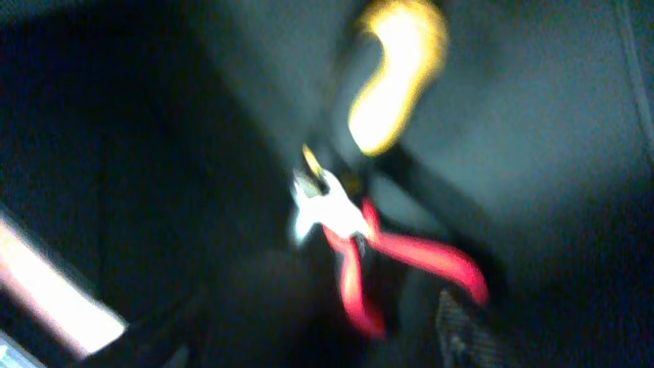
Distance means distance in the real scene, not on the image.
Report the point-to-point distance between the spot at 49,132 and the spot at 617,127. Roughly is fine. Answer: Around 20 cm.
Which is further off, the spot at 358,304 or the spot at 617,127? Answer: The spot at 358,304.
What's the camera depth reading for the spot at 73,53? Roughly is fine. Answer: Around 12 cm.
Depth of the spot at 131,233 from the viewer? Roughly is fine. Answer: Around 12 cm.
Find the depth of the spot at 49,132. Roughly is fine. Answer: Around 11 cm.
